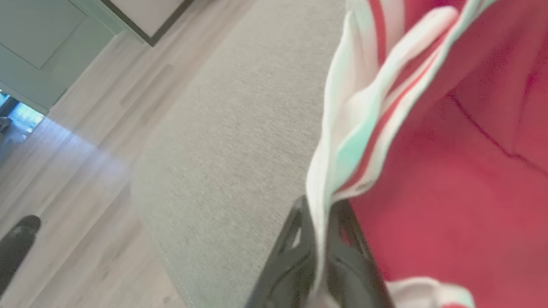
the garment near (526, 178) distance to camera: 5 in.
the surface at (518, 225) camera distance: 5 in.
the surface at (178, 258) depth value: 12 in.
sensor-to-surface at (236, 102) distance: 14 in.
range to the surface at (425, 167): 6 in.
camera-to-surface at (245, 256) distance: 9 in.
